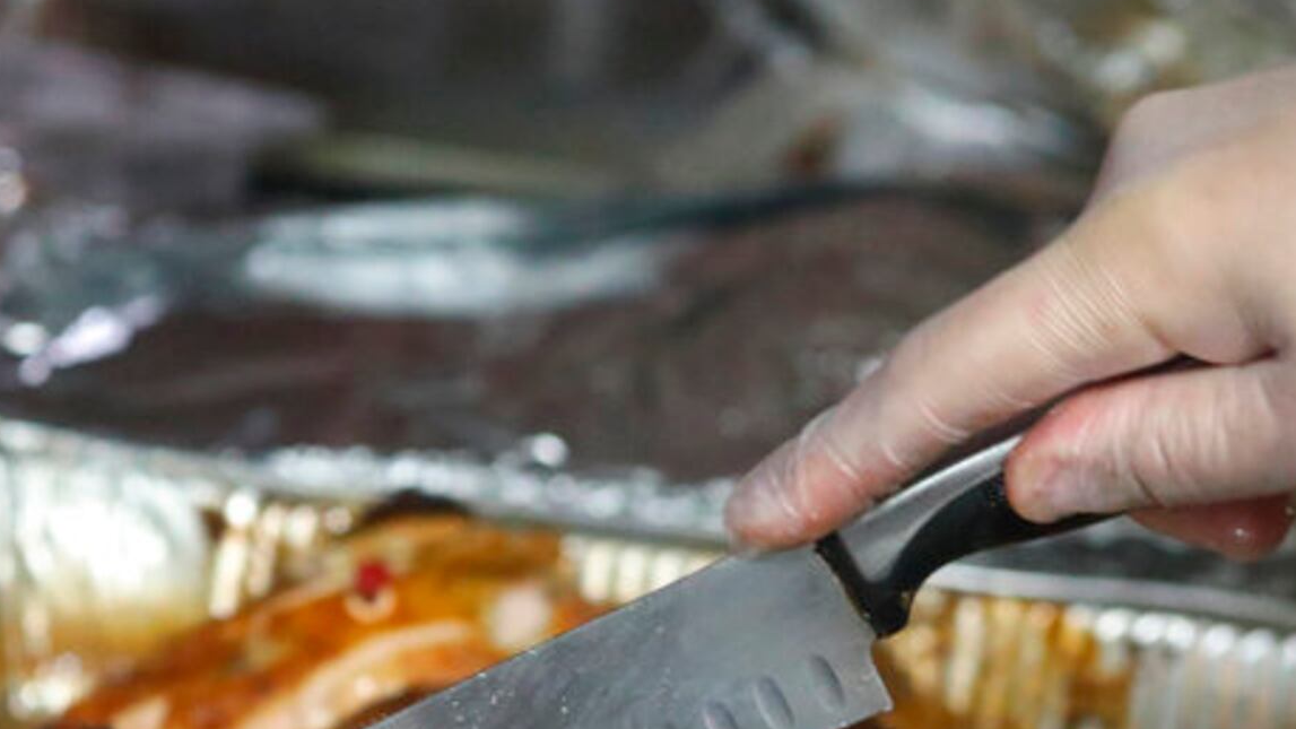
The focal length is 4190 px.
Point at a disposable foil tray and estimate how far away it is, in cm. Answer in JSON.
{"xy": [951, 664], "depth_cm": 114.0}
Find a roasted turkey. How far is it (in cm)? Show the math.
Position in the image: (341, 641)
Edges: (69, 728), (560, 554)
Size in pixels = sqrt((560 - 69)**2 + (728 - 554)**2) = 521 px
Real size ~ 13.3 cm
Distance = focal length * real size / size in pixels = 4190 * 13.3 / 521 = 107.0 cm
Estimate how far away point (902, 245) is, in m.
1.386
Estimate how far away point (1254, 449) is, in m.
0.758
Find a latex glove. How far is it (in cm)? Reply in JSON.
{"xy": [1284, 288], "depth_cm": 73.9}
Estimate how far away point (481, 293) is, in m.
1.432
